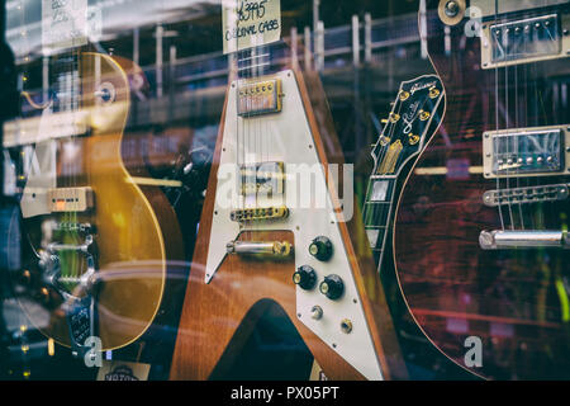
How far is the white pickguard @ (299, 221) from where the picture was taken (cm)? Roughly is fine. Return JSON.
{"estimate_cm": 114}
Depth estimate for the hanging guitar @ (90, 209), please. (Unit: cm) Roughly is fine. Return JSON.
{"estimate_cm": 131}
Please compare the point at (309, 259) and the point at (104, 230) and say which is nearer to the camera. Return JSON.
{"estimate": "point at (309, 259)"}
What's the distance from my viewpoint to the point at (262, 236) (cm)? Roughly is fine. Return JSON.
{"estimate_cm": 117}
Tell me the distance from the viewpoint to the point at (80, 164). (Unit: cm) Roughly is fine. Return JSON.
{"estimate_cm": 134}
